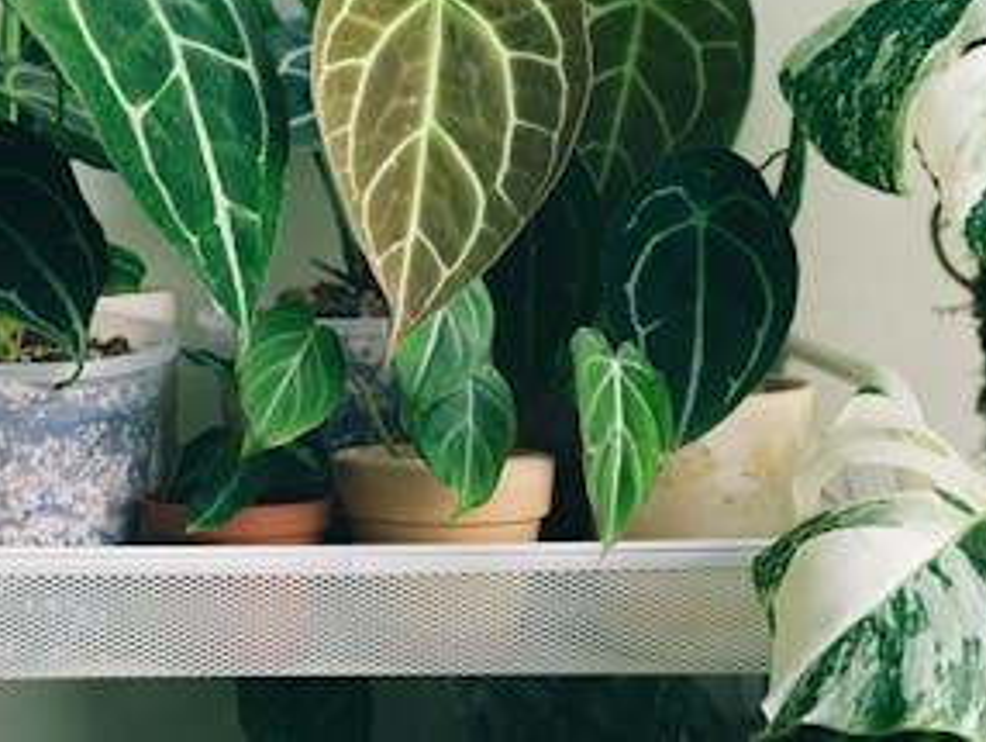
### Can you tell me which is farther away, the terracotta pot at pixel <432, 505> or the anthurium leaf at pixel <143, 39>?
The terracotta pot is further.

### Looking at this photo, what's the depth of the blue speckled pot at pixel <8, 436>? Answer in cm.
The blue speckled pot at pixel <8, 436> sits about 123.4 centimeters away.

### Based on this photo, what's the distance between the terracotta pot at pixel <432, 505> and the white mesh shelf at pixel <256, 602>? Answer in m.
Just about 0.091 meters.

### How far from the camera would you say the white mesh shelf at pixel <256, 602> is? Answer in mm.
Its depth is about 1232 millimeters.

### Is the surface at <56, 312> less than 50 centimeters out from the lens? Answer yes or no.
No.

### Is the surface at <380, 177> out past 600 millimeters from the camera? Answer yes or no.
Yes.

